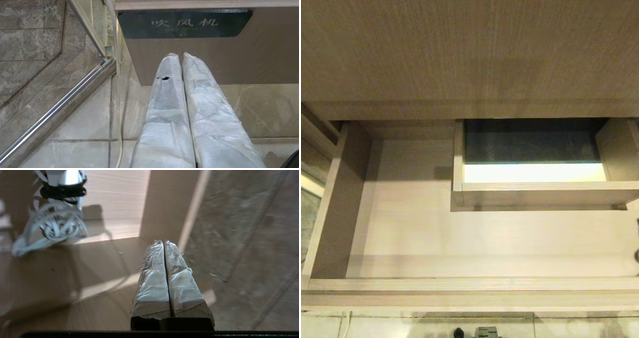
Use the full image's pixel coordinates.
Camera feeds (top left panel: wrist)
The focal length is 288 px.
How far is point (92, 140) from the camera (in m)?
0.584
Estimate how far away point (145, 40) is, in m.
0.232
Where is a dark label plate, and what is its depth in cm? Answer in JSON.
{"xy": [183, 24], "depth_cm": 21.4}
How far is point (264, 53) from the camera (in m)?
0.262
